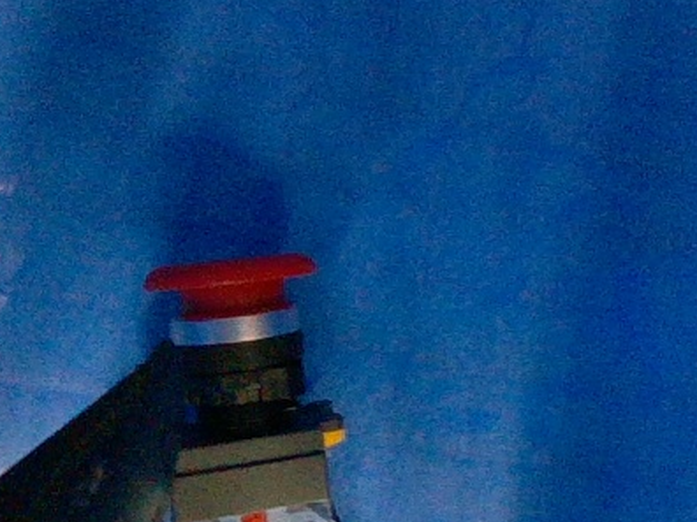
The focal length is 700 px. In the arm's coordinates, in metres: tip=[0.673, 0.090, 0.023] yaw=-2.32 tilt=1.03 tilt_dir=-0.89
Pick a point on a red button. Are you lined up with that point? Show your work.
Red button: at (242, 387)
Spot straight below the gripper: (339, 470)
Error right in the image ~ -0.029 m
Error up in the image ~ 0.012 m
Image right, in the arm's axes = (cos(yaw), sin(yaw)) = (cos(-2.32), sin(-2.32)) = (-0.681, -0.732)
Image up, in the arm's axes = (-sin(yaw), cos(yaw)) = (0.732, -0.681)
Move = error right * image right + error up * image up = -0.029 * (-0.681, -0.732) + 0.012 * (0.732, -0.681) = (0.029, 0.013) m
Target = tip + move = (0.673, 0.090) + (0.029, 0.013) = (0.702, 0.103) m
Length of the move = sqrt(0.029**2 + 0.013**2) = 0.032 m
Lined up (within 0.02 m)? 0.032 >= 0.02, so no
